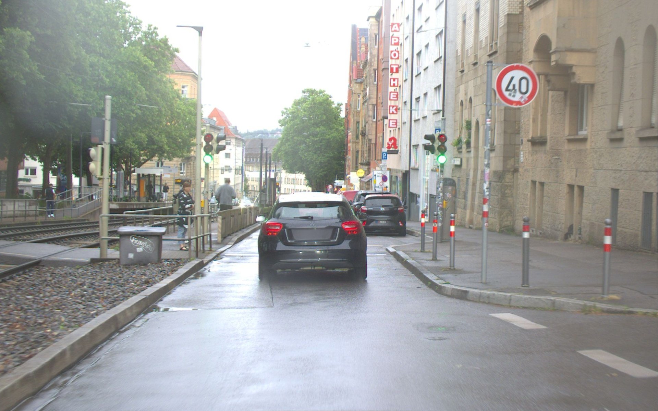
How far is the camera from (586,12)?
26158mm

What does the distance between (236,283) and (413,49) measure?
57.6 m

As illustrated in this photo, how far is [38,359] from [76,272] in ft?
34.9

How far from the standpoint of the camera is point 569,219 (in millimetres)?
29519

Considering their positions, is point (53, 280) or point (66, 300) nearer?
point (66, 300)

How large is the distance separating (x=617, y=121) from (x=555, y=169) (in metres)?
6.49

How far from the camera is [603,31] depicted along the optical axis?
26168 millimetres

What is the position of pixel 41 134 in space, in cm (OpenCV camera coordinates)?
(-1859, -434, 7642)

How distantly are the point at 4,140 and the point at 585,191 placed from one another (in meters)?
50.8

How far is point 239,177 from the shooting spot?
42.8 metres

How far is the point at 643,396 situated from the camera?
28.1 ft

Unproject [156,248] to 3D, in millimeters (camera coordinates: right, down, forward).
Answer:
(-3101, 863, 21434)

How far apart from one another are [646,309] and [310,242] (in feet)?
21.5

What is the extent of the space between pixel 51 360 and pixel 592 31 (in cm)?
1913

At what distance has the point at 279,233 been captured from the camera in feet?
60.0

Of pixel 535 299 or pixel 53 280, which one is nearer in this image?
pixel 535 299

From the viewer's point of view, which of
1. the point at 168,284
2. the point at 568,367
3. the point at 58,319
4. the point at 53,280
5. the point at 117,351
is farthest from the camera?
the point at 53,280

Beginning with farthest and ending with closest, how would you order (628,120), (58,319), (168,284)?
(628,120) → (168,284) → (58,319)

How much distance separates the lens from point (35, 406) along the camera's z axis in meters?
8.21

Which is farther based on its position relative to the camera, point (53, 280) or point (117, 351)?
point (53, 280)

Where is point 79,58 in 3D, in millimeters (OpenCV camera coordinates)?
(-12652, -7275, 60030)

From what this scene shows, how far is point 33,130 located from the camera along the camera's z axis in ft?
248

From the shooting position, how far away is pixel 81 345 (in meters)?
10.2
